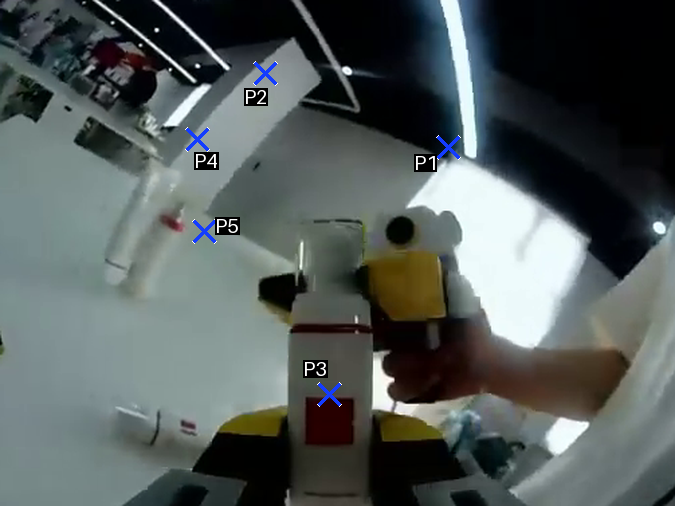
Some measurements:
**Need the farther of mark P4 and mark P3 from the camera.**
Mark P4.

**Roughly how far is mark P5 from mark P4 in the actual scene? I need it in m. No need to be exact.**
1.9 m.

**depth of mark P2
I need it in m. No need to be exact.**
2.4 m.

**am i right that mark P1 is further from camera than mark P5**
Yep.

